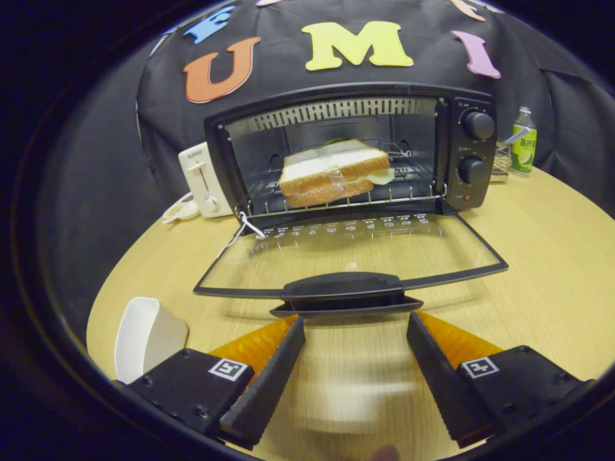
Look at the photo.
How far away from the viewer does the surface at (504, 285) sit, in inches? 5.2in
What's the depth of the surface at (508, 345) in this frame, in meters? 0.085m
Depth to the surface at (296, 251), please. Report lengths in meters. 0.248m
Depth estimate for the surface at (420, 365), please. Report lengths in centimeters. 9.2cm
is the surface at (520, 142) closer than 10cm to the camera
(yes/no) No
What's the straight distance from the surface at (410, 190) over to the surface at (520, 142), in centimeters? 35.6cm
